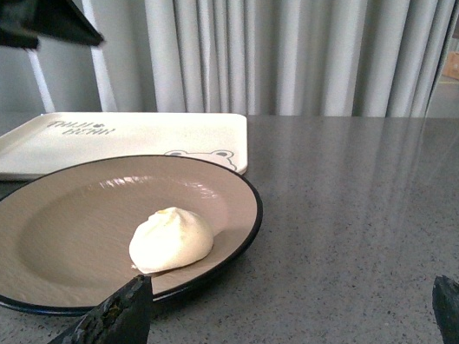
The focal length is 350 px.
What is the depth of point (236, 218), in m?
0.300
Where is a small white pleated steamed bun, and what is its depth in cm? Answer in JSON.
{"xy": [171, 239], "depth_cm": 23.1}
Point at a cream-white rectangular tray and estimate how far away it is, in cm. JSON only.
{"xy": [109, 139], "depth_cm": 56.6}
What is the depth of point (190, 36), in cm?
62.2
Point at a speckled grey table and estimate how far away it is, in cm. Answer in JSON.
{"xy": [370, 214], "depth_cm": 38.5}
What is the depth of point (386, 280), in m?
0.290
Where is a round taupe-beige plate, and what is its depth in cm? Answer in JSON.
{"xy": [66, 227], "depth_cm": 30.3}
